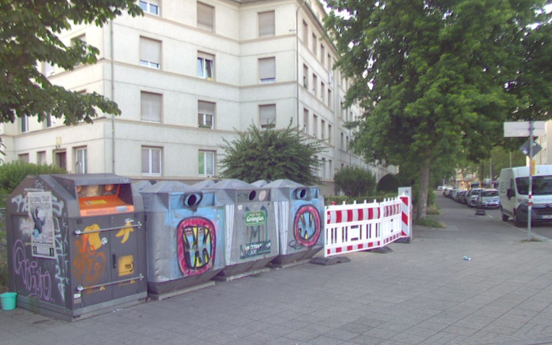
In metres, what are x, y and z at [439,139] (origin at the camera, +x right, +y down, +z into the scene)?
(6.57, -1.29, 21.83)

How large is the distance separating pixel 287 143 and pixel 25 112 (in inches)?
466

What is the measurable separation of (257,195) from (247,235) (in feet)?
3.59

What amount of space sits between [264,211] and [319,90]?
34.2 metres

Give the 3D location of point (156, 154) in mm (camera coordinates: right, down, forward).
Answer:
(-6935, -1035, 29331)

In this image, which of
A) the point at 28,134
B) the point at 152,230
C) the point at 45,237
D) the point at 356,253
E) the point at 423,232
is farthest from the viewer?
the point at 28,134

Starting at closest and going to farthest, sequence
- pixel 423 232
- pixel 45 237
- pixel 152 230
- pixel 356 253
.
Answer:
pixel 45 237 → pixel 152 230 → pixel 356 253 → pixel 423 232

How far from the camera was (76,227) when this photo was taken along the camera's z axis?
595cm

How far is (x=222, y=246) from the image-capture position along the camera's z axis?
312 inches

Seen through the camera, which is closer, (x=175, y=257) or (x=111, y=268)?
(x=111, y=268)

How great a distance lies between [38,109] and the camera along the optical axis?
30.5ft

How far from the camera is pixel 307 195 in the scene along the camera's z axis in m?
10.1

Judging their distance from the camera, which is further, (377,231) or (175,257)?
(377,231)

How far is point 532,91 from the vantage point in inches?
752

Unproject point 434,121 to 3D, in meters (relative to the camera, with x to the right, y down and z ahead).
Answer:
(5.26, -1.63, 18.09)

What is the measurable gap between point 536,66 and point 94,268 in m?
18.0

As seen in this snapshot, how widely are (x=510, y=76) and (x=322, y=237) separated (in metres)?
12.1

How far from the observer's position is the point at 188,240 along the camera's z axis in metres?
7.23

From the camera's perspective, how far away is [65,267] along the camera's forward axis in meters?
6.00

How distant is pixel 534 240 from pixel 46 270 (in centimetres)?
1305

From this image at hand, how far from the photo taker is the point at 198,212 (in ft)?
24.6

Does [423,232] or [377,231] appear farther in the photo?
[423,232]

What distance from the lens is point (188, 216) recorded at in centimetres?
728
